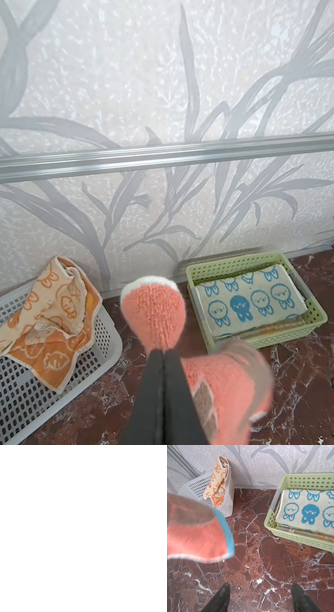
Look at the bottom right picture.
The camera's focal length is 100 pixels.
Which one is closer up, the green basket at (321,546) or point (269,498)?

The nearer one is the green basket at (321,546).

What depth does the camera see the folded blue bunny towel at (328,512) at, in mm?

Estimated at 275 millimetres.

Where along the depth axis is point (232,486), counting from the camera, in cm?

53.7 centimetres, roughly.

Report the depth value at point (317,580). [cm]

Maybe 26.6 centimetres.

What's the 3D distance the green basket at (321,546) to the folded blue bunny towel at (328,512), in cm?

The distance is about 9.6 centimetres.

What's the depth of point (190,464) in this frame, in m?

It's about 0.652 metres away.

